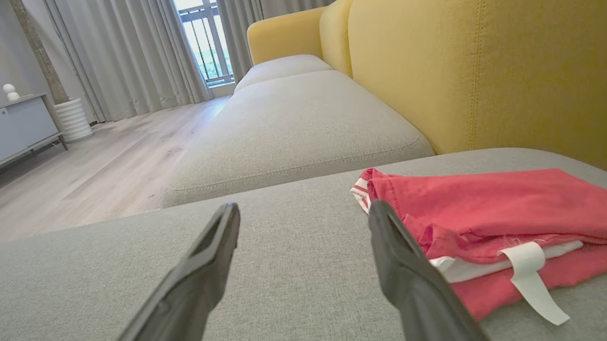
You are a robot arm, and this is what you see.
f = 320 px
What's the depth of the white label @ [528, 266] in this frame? 20.5 cm
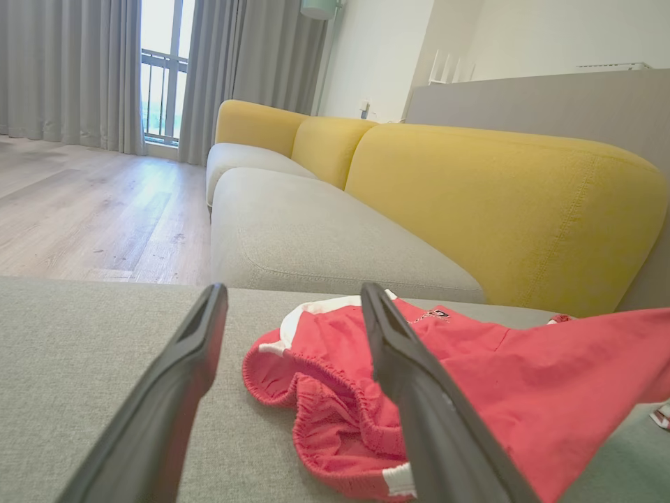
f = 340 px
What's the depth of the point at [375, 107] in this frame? 224.1 cm
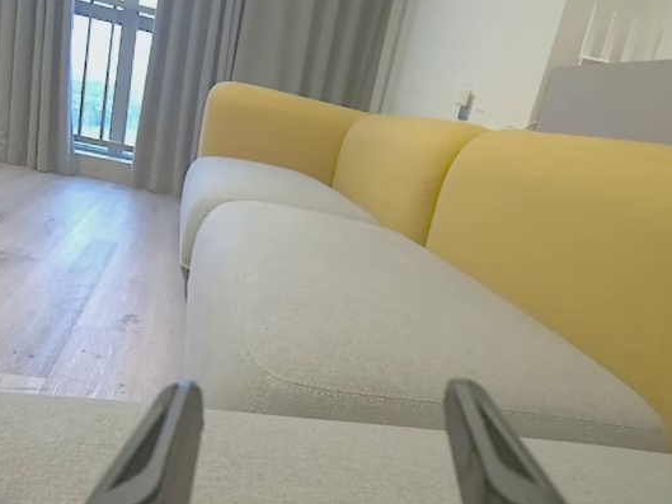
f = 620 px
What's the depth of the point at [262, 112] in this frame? 285.1 cm
